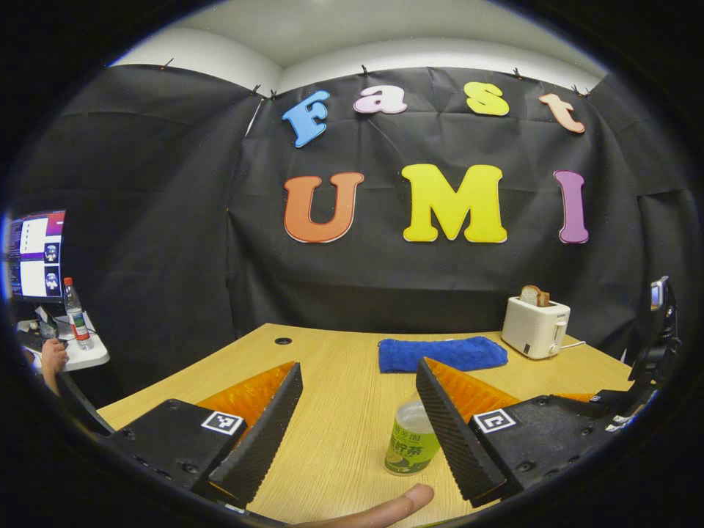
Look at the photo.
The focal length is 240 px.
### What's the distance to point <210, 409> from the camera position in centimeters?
Approx. 6.7 cm.

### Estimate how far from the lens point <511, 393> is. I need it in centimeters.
Approx. 29.9 cm.

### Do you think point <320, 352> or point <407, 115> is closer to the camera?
Point <320, 352>.

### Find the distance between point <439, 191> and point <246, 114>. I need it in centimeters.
Approx. 94.8 cm.

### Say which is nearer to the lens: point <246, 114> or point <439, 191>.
Point <439, 191>.

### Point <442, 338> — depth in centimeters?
Approx. 60.4 cm.

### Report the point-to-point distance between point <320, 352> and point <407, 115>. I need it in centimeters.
Approx. 89.9 cm.

